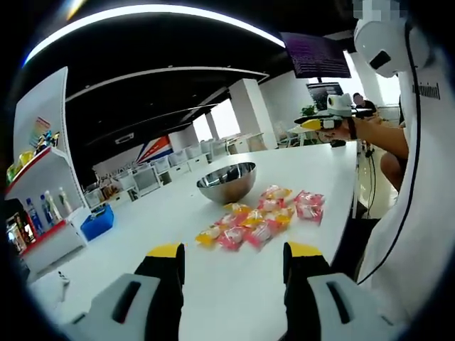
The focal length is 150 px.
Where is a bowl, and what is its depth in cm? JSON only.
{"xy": [226, 185], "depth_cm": 38.5}
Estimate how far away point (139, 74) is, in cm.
191.0
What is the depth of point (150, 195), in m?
0.98
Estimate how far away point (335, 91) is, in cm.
81.4
